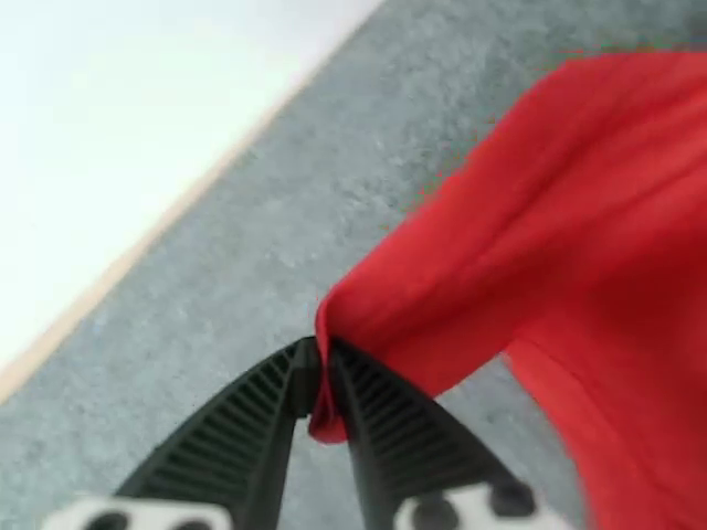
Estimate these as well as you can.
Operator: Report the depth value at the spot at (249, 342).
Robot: about 0.311 m
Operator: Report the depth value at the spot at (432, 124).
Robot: about 0.283 m
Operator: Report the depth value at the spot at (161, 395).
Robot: about 0.335 m
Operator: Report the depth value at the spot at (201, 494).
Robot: about 0.079 m
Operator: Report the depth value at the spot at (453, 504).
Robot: about 0.074 m
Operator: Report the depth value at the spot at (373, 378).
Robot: about 0.115 m
